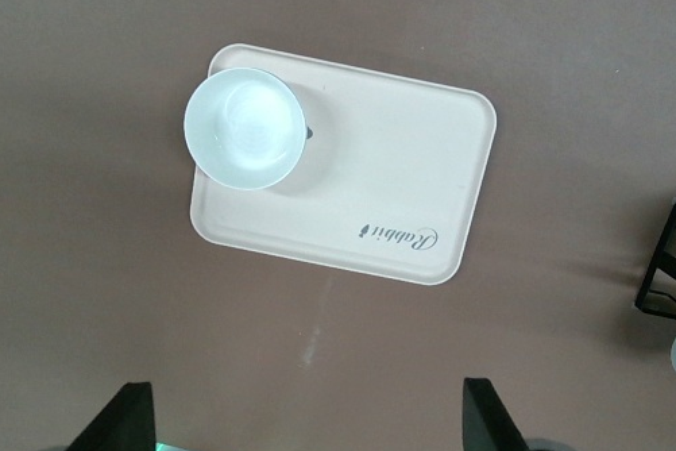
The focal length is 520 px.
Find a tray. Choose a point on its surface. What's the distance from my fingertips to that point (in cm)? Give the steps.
Where the fingertips would meet: at (311, 389), depth: about 16.4 cm
Tray: at (377, 200), depth: about 57.8 cm
Ahead = object depth - fingertip depth = 57.8 - 16.4 = 41.4 cm
Right of the fingertips: about 4.6 cm
Down from the fingertips: about -5.3 cm
Distance = sqrt(ahead^2 + right^2 + down^2) = sqrt(41.4^2 + 4.6^2 + (-5.3)^2) = 42.0 cm
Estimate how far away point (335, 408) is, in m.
0.643
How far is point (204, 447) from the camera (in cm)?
66.2
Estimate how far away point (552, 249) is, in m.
0.587
